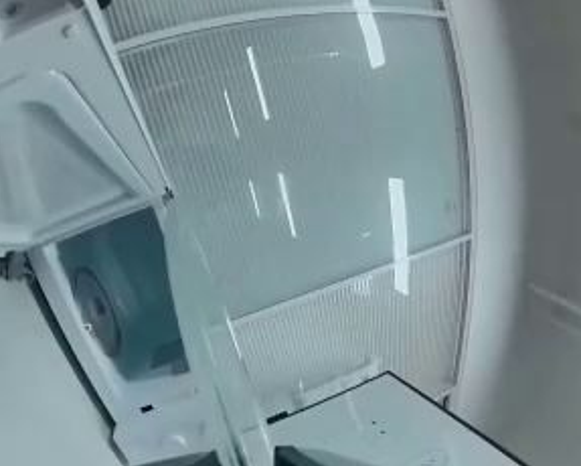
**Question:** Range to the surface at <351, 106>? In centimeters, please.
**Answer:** The range from the camera to the surface at <351, 106> is 117.8 centimeters.

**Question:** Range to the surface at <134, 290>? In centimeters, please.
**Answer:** The range from the camera to the surface at <134, 290> is 62.2 centimeters.

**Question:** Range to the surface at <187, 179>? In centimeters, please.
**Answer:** The range from the camera to the surface at <187, 179> is 101.4 centimeters.

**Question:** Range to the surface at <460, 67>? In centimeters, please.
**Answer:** The range from the camera to the surface at <460, 67> is 130.3 centimeters.

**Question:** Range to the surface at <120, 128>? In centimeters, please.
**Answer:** The range from the camera to the surface at <120, 128> is 15.5 centimeters.

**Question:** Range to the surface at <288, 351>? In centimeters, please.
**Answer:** The range from the camera to the surface at <288, 351> is 126.4 centimeters.

